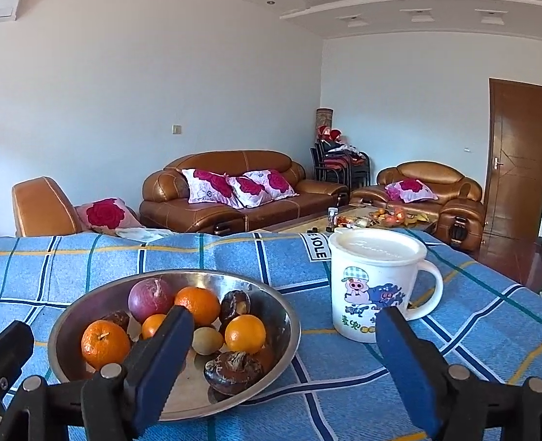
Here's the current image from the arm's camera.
Can you tell me which is farther away, the steel bowl near [60, 336] or the spot at pixel [296, 75]?
the spot at pixel [296, 75]

What's the 3D distance the steel bowl near [60, 336] to the door near [516, 158]? A rough figure will do.
440 centimetres

Taking depth into account, what's the distance between the cartoon pig near [355, 289] and the spot at pixel [180, 346]? A rough figure will do.
20 centimetres

is the purple onion near [150, 293] further away than 40 centimetres from cam
Return a boolean.
false

I need the depth offset of the door near [516, 158] relative to the cartoon pig near [355, 289], please. A rough figure will do.
261 centimetres

Need depth of the spot at pixel [531, 314] from the camera. A rough figure will do.
20 centimetres

I need to know which of the spot at pixel [273, 399] and the spot at pixel [313, 145] is farther from the camera.
the spot at pixel [313, 145]

Can you tell how far the spot at pixel [440, 139] is from the camera? A rough figure will do.
345 centimetres

